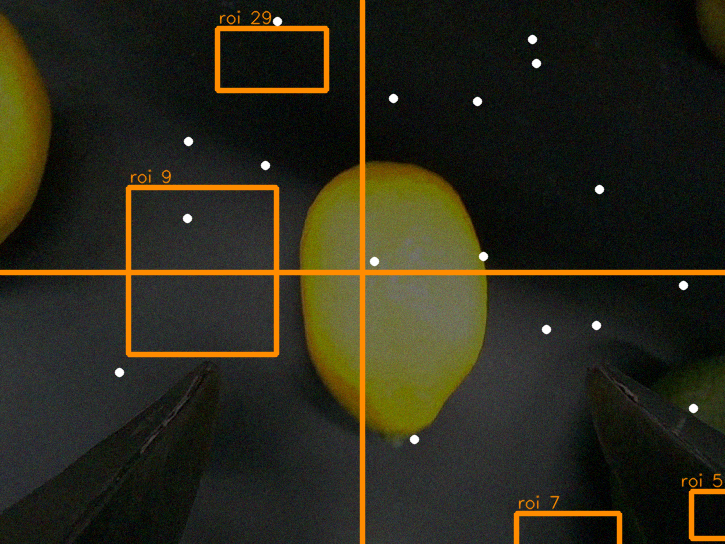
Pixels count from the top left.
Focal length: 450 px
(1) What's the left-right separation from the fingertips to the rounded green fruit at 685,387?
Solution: 10.5 centimeters right
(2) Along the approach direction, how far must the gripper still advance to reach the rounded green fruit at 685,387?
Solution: about 4.0 centimeters
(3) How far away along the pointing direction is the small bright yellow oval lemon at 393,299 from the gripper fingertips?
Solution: about 2.7 centimeters
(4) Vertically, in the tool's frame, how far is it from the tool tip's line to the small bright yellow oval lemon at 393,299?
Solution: 0.3 centimeters up
